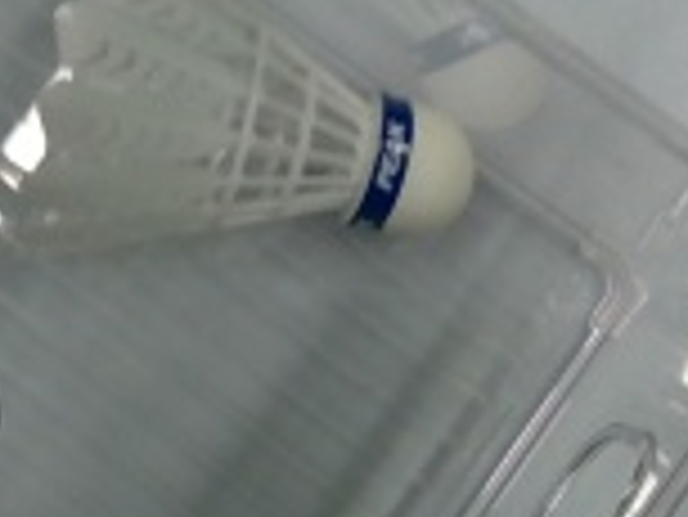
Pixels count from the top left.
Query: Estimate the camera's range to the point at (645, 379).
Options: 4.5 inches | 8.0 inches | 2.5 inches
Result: 8.0 inches
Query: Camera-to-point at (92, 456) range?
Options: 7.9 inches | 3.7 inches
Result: 7.9 inches
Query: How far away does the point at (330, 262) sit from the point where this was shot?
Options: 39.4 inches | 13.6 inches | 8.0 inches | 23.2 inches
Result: 8.0 inches
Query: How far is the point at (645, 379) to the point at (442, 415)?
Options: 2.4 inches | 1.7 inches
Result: 1.7 inches
